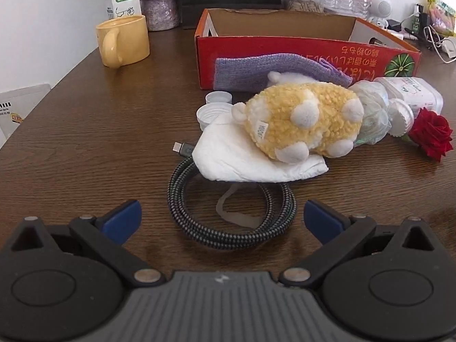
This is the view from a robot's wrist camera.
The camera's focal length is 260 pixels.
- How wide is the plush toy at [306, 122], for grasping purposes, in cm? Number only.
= 5.4
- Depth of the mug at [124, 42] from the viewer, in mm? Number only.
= 390
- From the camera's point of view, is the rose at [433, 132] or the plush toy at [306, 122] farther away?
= rose
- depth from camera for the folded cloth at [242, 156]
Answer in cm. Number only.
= 16.9
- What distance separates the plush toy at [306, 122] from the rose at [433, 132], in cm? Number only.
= 16.2
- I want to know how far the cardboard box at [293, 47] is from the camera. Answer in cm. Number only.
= 28.1
